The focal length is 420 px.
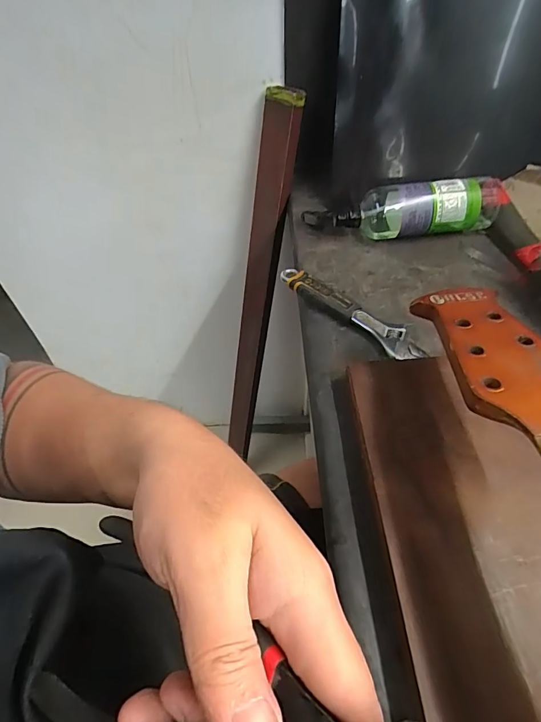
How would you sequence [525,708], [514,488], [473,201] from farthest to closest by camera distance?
[473,201], [514,488], [525,708]

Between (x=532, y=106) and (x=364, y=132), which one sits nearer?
(x=364, y=132)

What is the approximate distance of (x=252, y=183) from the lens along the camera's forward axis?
65.5cm

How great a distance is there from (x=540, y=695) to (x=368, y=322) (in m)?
0.322

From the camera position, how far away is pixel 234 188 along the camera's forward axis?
26.37 inches

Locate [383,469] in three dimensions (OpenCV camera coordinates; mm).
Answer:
(89, 85, 329)

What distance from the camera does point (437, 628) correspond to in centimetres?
25.8

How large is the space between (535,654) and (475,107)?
82.6 centimetres

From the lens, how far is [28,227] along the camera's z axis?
2.651 ft

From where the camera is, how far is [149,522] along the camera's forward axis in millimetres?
170

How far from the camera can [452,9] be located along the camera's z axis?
1.641 ft

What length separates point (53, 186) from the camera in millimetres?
725

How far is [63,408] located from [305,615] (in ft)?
0.730

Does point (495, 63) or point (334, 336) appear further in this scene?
point (495, 63)

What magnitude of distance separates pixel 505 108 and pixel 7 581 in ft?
3.330

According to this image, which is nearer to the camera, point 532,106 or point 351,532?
point 351,532

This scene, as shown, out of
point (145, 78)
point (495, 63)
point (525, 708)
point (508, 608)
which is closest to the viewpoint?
point (525, 708)

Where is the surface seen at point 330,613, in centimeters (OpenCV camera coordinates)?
(2.2, 9.4, 15.6)

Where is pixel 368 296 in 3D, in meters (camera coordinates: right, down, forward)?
(0.116, -0.077, 0.498)

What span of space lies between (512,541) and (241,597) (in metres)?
0.232

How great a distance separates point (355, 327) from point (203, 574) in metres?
0.352

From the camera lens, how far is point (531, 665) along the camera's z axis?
0.249 meters

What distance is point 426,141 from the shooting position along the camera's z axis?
70.2 cm
